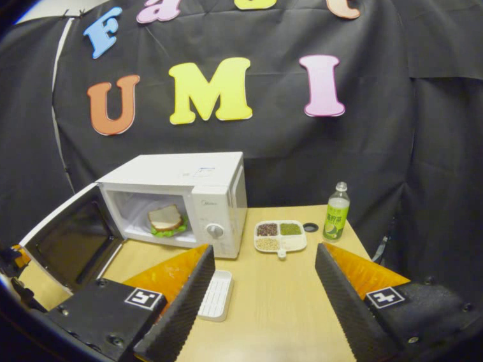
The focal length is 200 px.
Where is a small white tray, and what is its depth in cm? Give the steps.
Position in the image: (294, 242)
Edges: (253, 236), (306, 236)
Apparent size = 306 − 253 = 53 px
Physical size ≈ 16.2 cm
Depth = focal length × physical size / apparent size = 200 × 16.2 / 53 = 61.1 cm
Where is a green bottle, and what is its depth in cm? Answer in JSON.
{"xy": [339, 199], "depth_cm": 51.4}
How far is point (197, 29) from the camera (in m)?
0.675
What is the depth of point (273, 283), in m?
0.423
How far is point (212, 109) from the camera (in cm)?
81.4
